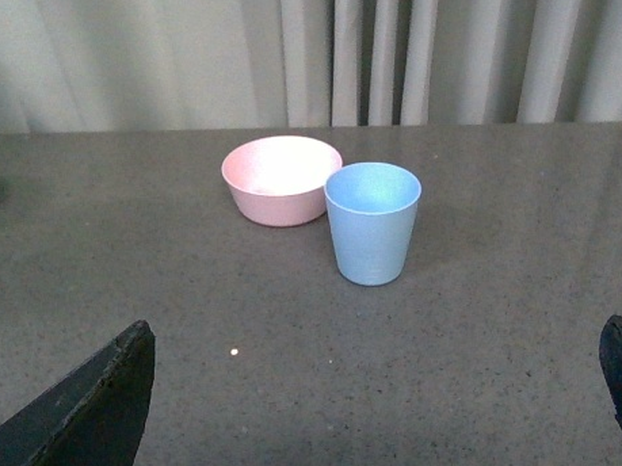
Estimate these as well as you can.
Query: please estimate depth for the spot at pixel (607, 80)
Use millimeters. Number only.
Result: 665
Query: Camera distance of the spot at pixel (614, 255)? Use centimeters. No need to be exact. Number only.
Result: 48
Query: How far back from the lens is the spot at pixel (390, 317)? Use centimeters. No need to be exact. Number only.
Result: 42
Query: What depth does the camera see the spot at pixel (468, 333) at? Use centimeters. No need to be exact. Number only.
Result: 41
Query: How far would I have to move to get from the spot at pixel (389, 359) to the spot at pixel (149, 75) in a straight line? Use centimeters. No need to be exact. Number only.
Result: 50
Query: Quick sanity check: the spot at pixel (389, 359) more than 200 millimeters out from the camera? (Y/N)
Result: Y
